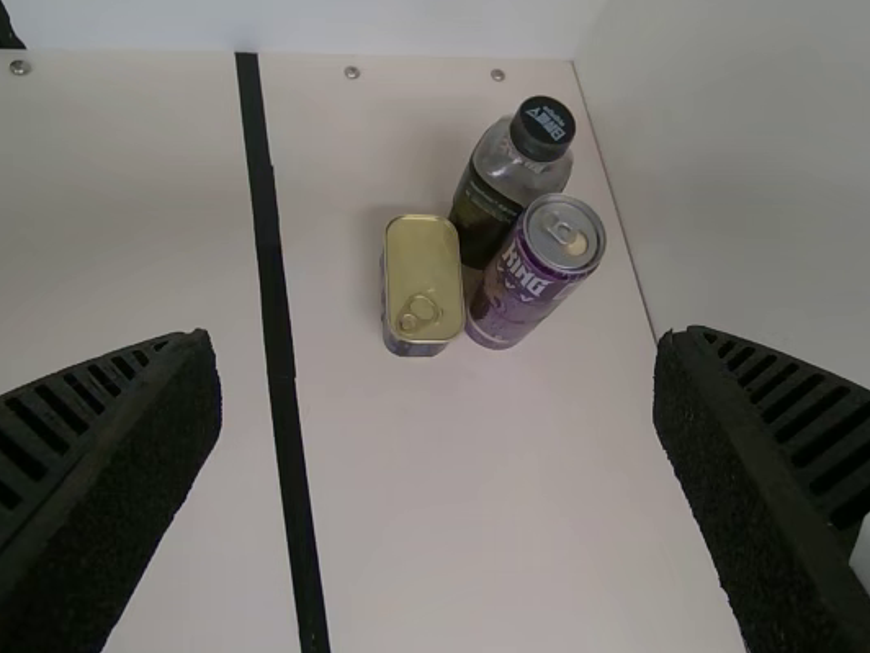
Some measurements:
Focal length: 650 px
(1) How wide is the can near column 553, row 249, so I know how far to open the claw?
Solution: 5.2 centimetres.
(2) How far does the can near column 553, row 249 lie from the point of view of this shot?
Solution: 38.8 centimetres.
